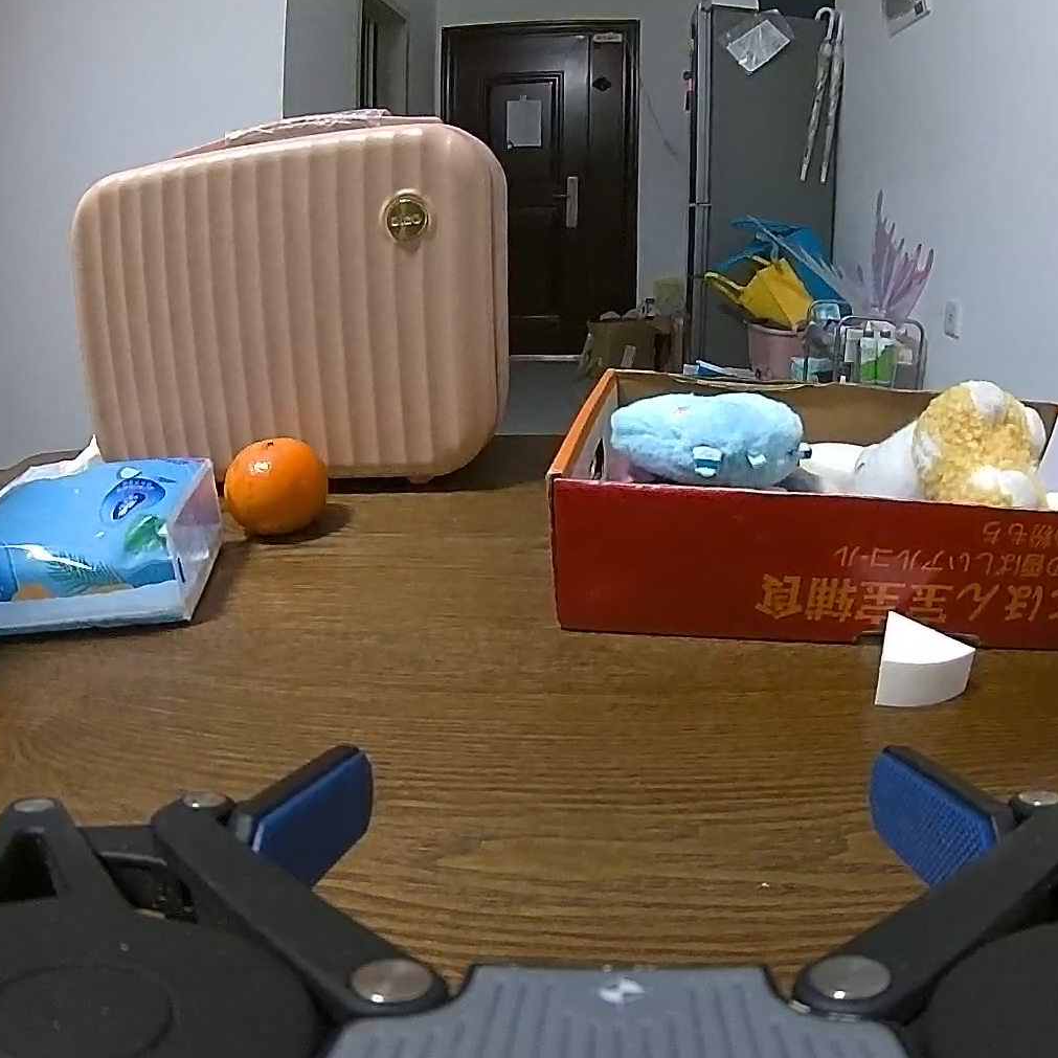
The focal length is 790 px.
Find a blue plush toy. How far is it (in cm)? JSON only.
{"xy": [682, 439], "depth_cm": 33.4}
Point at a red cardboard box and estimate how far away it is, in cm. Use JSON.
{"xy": [642, 557], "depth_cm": 32.3}
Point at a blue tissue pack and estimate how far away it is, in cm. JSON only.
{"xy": [118, 543], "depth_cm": 31.3}
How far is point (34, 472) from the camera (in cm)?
56.3
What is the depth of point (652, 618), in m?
0.34
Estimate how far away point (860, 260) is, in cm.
248.3
